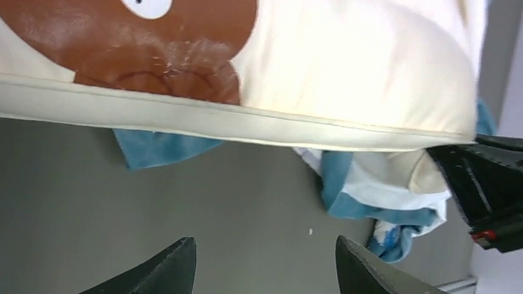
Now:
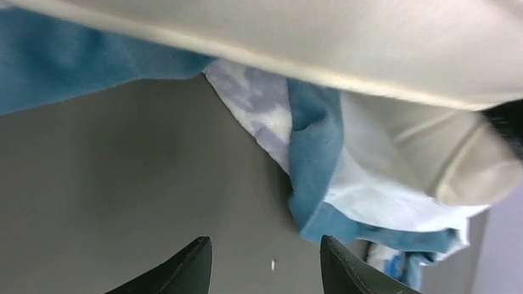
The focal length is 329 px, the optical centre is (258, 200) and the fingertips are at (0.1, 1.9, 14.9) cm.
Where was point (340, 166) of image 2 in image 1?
[351, 172]
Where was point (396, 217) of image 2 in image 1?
[389, 201]
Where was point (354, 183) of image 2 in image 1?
[360, 181]
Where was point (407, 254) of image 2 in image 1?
[401, 227]
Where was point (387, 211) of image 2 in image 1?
[383, 197]
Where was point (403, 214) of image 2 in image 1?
[393, 199]
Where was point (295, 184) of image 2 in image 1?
[325, 182]
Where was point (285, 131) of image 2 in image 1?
[319, 152]
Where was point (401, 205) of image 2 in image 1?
[391, 193]
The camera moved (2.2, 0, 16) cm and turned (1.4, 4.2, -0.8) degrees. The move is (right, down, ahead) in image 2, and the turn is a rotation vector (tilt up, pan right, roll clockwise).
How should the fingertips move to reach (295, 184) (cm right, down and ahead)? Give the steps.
Same point in image 1: (325, 182)
Lens distortion: small
Corrected for the turn = (325, 182) rotated by (-1.4, -4.2, 0.8) degrees = (300, 191)
Disparity in y = 191 − 184 = 7 px, too small to triangulate
Estimated depth ≈ 23.4 cm
Right of the camera = (x − centre x) × depth / focal length = (295 − 258) × 23.4 / 329 = 2.6 cm
Down from the camera = (y − centre y) × depth / focal length = (184 − 200) × 23.4 / 329 = -1.1 cm
From the fingertips = (right, down, depth) − fingertips = (2.6, -1.1, 23.4) − (0.1, 1.9, 14.9) = (2.5, -3.0, 8.5) cm
Between the fingers? no
